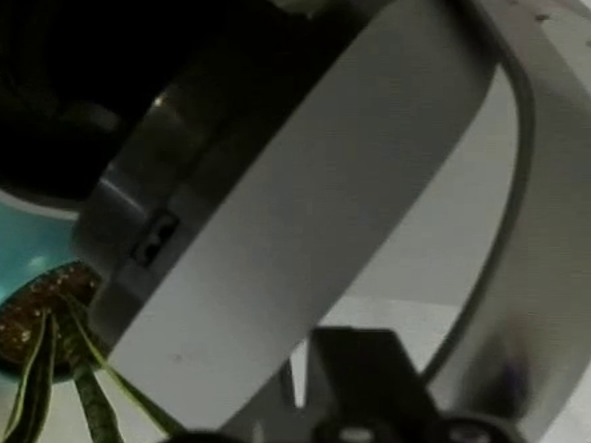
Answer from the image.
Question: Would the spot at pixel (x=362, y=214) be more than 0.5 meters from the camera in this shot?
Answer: no

